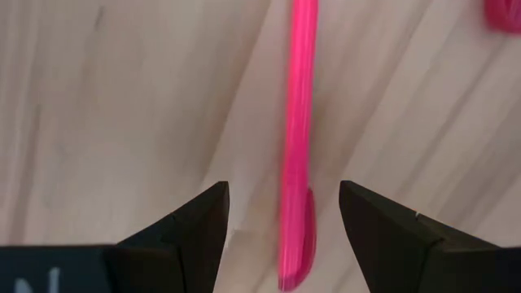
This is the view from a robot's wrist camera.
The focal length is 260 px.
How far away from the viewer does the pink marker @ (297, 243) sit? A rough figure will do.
118 millimetres.
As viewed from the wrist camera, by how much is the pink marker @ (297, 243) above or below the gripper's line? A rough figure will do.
25 millimetres down.
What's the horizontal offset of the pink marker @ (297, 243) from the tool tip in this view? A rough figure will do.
6 millimetres to the right.
